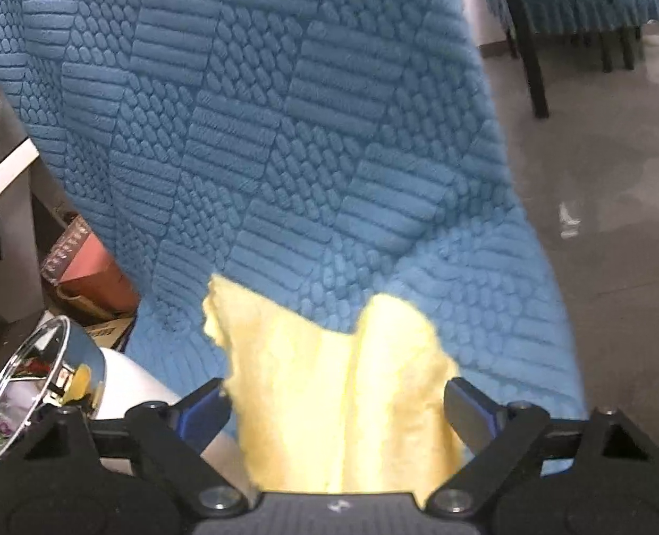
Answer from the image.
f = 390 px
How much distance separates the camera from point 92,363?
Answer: The z-distance from the camera to point 92,363 is 12.7 cm.
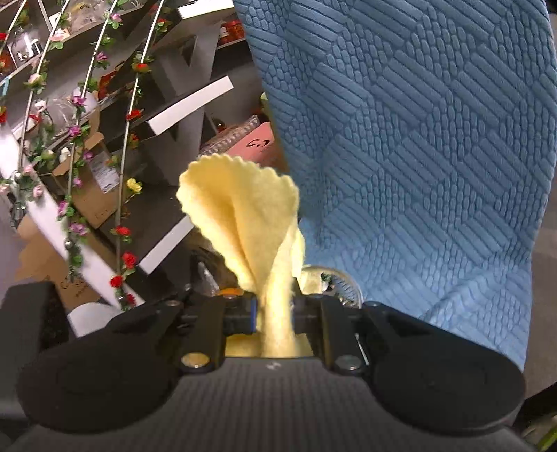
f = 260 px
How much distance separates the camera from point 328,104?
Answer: The z-distance from the camera to point 328,104 is 25.6 cm.
